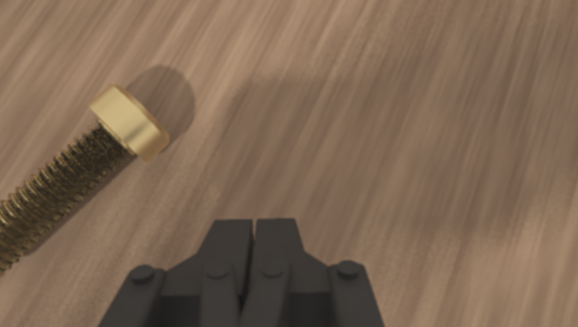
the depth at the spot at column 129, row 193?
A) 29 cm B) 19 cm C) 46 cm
B)
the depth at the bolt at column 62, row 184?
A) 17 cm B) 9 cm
A)
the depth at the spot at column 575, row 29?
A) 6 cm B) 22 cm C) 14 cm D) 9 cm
B)
